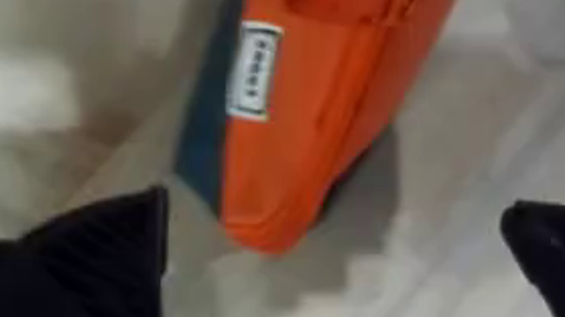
Q1. Need depth of the point at <411, 273> from the camera. No need to be exact. Write numbers in words.
A1. Fourteen inches.

Q2. Distance from the point at <411, 273> to the point at <474, 192>? No need to be exact. Write numbers in words.
A2. Two inches.

Q3. which is deeper the point at <145, 165> or the point at <557, 35>
A3. The point at <557, 35>.

Q4. Between the point at <557, 35> and the point at <145, 165>, what's the distance? No need to be exact. Write numbers in words.
A4. Eight inches.

Q5. Quick one: depth of the point at <513, 19>? No need to be exact. Write numbers in words.
A5. Fourteen inches.

Q6. What's the 3D distance the point at <513, 19> to the point at <181, 185>? No need to be exact. Write numbers in words.
A6. Seven inches.

Q7. The point at <181, 185> or the point at <474, 192>: which one is nearer the camera?
A7. The point at <181, 185>.

